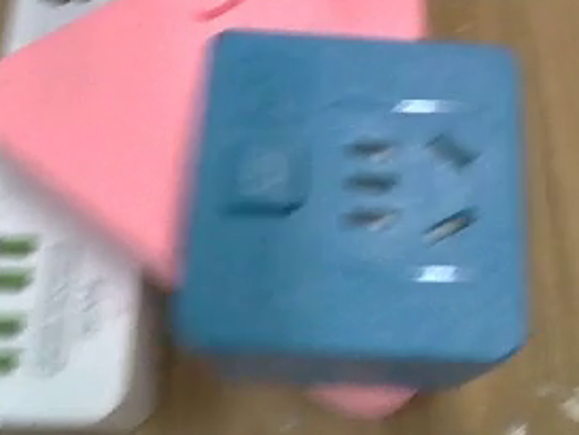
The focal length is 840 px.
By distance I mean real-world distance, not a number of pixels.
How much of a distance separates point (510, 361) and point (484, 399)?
0.038 feet

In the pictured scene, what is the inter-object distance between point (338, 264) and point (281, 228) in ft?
0.038

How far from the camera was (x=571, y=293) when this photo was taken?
0.694 ft

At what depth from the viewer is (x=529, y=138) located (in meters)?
0.227

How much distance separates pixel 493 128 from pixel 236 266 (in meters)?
0.051

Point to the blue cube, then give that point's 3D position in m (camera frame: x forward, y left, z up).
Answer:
(348, 206), at (0.144, -0.010, 0.002)

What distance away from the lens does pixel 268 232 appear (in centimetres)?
14.3

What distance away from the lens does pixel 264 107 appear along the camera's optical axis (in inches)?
5.87

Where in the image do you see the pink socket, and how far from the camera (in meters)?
[177, 75], 0.216 meters

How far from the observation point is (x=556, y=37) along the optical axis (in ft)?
0.761

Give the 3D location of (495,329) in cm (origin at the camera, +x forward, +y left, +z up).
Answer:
(13.7, -3.4, -1.8)

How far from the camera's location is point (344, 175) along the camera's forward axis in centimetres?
14.5

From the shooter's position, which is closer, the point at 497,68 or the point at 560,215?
the point at 497,68

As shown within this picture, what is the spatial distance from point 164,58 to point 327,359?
0.107m

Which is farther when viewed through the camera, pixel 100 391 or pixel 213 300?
pixel 100 391

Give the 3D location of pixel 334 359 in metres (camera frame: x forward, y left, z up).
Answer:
(0.142, -0.008, -0.023)

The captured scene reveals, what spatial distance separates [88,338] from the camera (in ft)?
0.751

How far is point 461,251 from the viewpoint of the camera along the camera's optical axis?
5.55 inches

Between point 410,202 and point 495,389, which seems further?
point 495,389
